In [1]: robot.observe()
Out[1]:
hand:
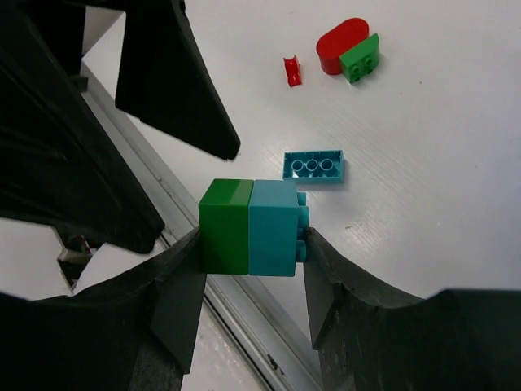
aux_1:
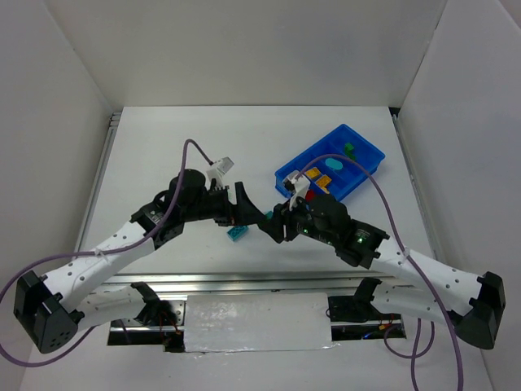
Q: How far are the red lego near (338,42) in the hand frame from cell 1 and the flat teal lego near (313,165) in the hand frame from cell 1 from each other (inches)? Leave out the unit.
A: 5.8
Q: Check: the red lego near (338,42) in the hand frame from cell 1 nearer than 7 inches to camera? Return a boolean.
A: false
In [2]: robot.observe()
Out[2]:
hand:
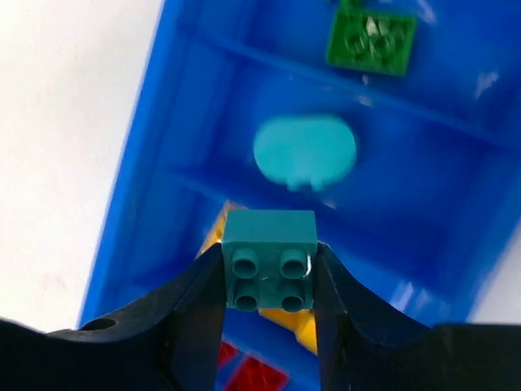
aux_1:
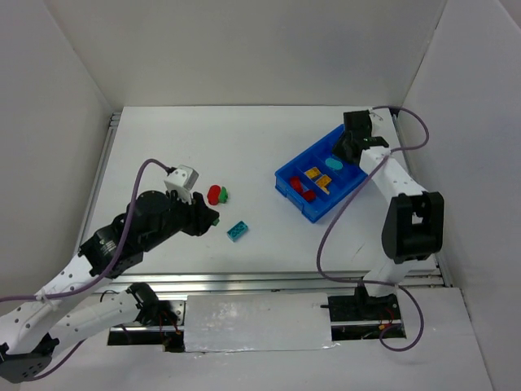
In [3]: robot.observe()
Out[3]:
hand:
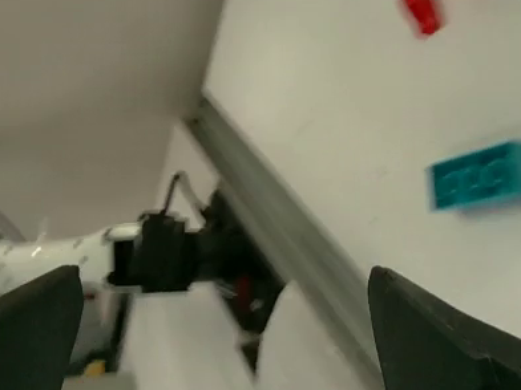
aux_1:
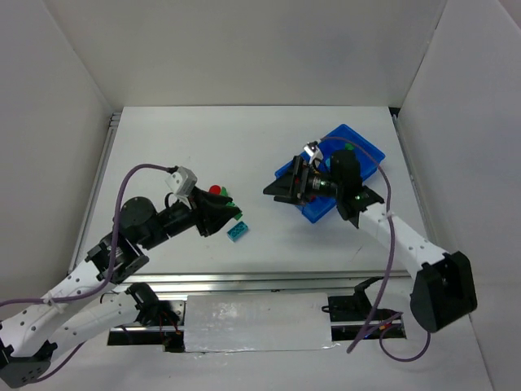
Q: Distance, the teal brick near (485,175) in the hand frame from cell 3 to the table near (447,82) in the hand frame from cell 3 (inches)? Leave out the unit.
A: 3.5
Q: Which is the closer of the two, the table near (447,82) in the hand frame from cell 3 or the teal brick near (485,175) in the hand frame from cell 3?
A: teal brick
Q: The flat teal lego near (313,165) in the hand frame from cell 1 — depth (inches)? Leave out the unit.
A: 13.8
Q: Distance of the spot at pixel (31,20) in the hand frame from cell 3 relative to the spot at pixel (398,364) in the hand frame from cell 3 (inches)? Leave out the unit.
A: 27.1
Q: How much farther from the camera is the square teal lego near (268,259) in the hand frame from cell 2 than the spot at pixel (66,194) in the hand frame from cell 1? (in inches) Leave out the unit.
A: 1.5
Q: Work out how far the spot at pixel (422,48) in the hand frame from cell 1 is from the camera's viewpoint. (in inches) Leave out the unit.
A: 14.1
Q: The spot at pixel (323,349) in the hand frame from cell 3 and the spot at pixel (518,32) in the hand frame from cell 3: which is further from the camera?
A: spot at pixel (323,349) in the hand frame from cell 3
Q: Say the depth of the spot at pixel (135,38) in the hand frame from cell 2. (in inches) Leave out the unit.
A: 12.3
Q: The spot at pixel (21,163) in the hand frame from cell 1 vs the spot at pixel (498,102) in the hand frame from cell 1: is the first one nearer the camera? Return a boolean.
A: true
